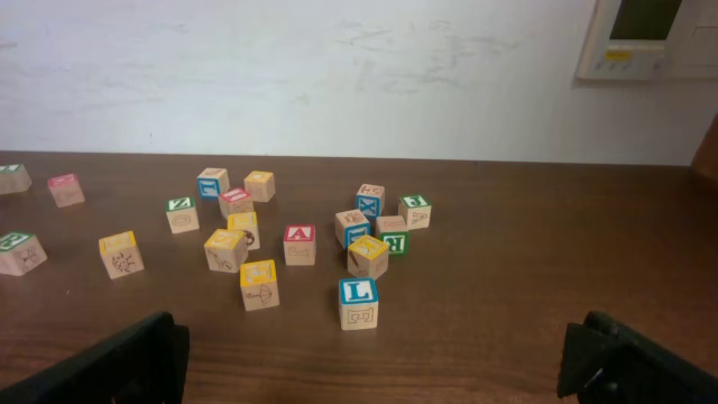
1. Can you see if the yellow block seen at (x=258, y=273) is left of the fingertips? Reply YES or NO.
YES
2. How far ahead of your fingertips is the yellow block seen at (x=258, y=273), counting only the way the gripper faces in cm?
19.4cm
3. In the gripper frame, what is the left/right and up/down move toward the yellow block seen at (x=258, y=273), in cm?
left: 8.7cm and down: 12.1cm
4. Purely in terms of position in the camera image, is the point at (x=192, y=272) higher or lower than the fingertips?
higher
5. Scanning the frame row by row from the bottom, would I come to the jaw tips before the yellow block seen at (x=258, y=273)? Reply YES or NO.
YES
